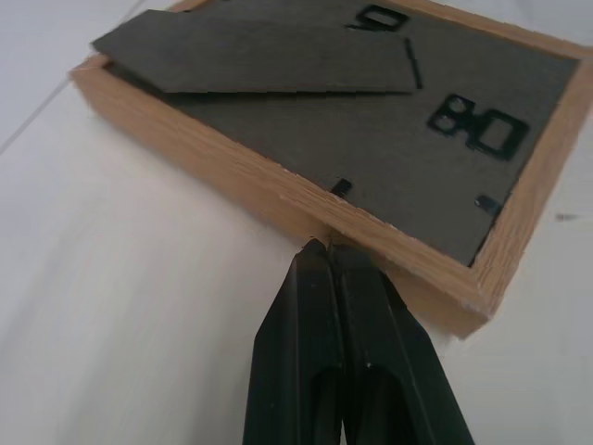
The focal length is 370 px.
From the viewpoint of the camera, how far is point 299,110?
0.125m

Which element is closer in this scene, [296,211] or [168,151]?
[296,211]

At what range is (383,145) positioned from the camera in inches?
4.55

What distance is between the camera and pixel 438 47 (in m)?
0.149

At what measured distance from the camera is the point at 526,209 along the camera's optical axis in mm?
100

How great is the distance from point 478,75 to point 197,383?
0.471 feet

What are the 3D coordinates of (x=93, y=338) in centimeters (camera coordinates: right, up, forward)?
(-6.2, -3.5, 11.0)

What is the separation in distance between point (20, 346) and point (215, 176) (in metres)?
0.079

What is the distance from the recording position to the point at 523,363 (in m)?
0.097

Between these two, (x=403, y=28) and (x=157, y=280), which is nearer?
(x=157, y=280)

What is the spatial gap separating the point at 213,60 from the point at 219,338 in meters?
0.101

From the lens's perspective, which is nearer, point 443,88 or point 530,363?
point 530,363

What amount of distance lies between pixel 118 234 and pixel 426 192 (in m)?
0.104

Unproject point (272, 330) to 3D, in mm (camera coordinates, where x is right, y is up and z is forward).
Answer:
(-4, -19, 64)

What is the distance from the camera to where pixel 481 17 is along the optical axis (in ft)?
0.541

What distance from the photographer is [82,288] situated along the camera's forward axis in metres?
0.119

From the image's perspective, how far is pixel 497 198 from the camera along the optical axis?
0.101 meters

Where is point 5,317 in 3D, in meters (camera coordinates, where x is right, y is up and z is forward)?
(-0.092, -0.030, 0.114)

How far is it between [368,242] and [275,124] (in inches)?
2.12

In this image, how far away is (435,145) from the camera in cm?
11.5

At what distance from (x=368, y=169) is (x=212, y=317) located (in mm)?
65
